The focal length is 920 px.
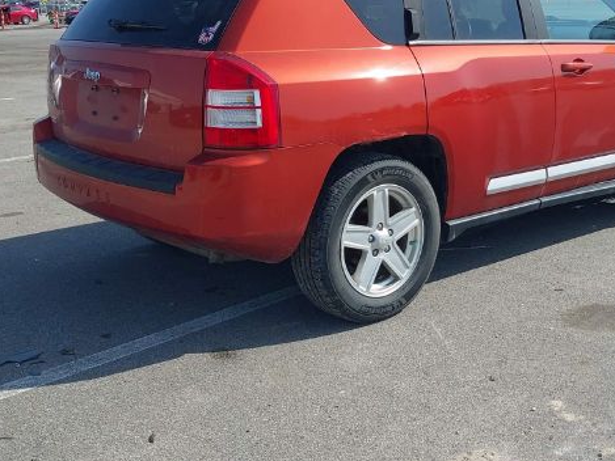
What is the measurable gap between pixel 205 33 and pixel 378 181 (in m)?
1.06

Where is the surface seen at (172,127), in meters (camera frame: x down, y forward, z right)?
(-0.46, 4.09, -0.60)

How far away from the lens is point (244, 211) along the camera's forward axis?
3.96m

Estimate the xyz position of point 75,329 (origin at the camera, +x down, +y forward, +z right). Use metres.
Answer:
(0.48, 4.53, -1.12)

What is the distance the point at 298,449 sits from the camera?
11.1 feet

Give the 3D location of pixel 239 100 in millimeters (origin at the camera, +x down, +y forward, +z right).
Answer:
(-555, 3892, -289)

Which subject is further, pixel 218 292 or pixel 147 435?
pixel 218 292

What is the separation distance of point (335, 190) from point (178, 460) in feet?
4.78

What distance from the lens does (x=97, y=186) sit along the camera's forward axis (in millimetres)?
4446

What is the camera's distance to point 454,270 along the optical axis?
208 inches

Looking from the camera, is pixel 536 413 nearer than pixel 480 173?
Yes

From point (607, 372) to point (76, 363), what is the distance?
230 cm

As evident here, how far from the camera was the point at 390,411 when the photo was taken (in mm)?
3624

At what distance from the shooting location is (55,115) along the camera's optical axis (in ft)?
16.3

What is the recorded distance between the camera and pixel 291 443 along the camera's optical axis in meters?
3.42

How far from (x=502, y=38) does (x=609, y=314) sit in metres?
1.57

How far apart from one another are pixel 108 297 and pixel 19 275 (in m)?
0.74

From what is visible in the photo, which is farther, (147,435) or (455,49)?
(455,49)

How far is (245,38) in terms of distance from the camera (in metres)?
3.97

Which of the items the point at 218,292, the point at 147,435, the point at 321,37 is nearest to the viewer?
the point at 147,435

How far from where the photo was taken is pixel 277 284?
5.13m

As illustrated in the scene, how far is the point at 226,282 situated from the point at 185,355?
40.4 inches

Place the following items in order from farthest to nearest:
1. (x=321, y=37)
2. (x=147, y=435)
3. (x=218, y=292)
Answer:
(x=218, y=292) → (x=321, y=37) → (x=147, y=435)
